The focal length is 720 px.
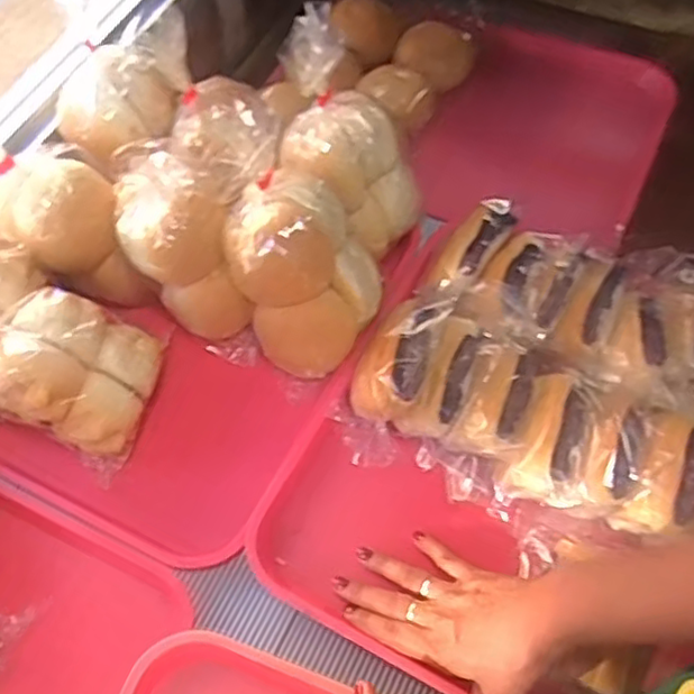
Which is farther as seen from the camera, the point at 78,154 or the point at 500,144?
the point at 500,144

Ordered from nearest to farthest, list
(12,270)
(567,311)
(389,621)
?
(389,621), (12,270), (567,311)

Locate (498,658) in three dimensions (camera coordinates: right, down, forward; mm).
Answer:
(94, 195, 440)

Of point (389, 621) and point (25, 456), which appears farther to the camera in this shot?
point (25, 456)

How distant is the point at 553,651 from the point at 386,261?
1.191ft

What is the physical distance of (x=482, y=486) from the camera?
0.565 metres

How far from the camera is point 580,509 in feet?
1.743

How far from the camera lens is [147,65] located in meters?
0.601

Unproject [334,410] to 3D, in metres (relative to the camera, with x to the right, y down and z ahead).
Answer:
(-0.011, 0.054, 0.598)

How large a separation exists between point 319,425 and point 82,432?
0.615 feet

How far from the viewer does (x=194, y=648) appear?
476 millimetres

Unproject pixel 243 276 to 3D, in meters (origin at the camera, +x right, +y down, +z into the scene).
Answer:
(-0.083, -0.053, 0.575)

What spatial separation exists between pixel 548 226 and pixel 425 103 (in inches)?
7.24

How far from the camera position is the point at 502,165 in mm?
819

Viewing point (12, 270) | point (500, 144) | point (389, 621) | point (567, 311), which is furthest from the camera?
point (500, 144)

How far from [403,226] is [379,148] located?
8.0cm

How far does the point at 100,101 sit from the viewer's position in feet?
2.012

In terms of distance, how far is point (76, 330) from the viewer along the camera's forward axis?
535 millimetres

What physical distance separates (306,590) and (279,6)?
1047 mm

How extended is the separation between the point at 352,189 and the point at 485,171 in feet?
0.784

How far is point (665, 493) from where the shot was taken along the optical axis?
51.1cm

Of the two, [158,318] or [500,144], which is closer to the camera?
[158,318]

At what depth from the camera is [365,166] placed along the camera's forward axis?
0.630m
